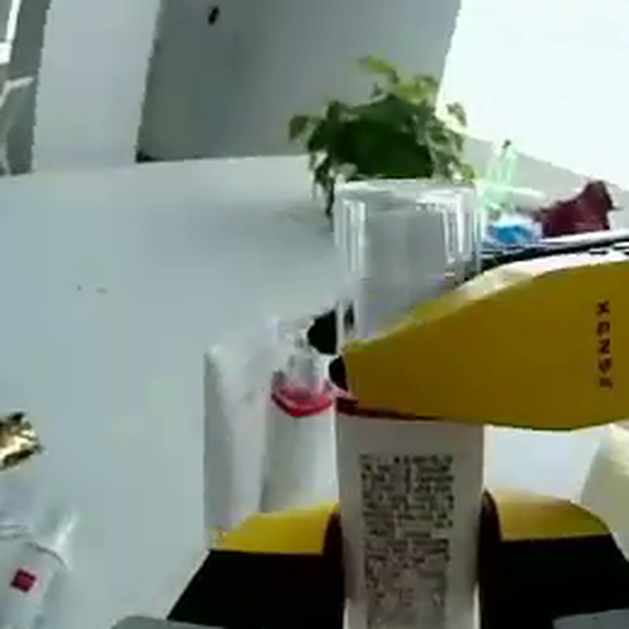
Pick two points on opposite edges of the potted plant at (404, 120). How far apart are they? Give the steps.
Actual span: about 37.1 cm
Opposite edges: (301, 144), (461, 108)
Span in the image = sqrt((461 - 301)^2 + (144 - 108)^2) = 164 px
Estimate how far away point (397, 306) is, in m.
0.08
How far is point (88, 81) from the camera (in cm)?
240.9
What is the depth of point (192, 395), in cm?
46.6
